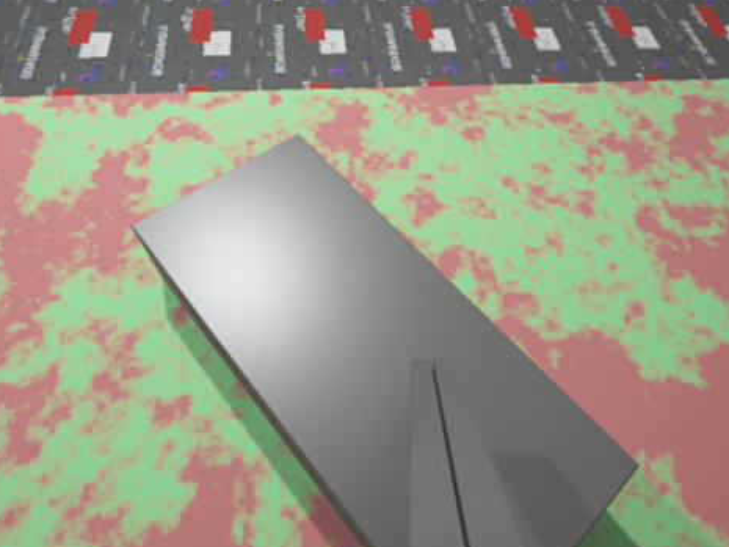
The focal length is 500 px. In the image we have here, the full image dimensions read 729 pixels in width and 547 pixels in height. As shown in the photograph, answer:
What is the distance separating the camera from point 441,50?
1.325m

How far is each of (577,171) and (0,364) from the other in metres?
0.262

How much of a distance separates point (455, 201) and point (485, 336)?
9.1 centimetres

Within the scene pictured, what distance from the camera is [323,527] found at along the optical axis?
169 millimetres

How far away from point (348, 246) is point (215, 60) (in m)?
1.259

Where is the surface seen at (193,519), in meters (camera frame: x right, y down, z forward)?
(-0.055, 0.079, 0.168)

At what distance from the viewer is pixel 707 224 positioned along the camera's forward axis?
238 millimetres

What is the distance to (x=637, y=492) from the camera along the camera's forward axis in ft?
0.592

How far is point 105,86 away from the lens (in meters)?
1.182

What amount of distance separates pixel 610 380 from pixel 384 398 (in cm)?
10.3

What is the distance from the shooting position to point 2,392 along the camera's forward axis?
0.182 meters

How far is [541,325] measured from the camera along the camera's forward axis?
0.208m

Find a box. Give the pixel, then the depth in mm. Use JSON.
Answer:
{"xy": [350, 345], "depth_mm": 157}

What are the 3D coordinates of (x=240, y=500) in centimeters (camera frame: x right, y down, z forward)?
(-4.1, 7.5, 17.1)

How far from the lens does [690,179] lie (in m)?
0.251
